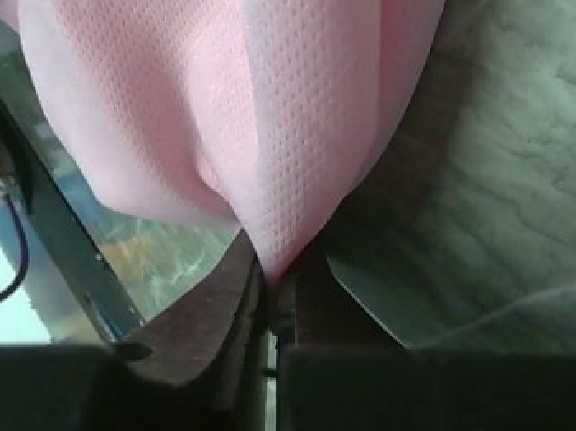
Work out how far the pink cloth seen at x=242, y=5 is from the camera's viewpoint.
9.4 centimeters
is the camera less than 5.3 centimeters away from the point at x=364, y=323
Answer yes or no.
No
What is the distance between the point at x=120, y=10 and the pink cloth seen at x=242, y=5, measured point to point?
4.9 centimeters
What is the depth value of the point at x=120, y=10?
13.2 centimeters
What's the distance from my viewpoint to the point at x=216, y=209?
15.7 centimeters
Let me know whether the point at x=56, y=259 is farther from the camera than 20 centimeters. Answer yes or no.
Yes
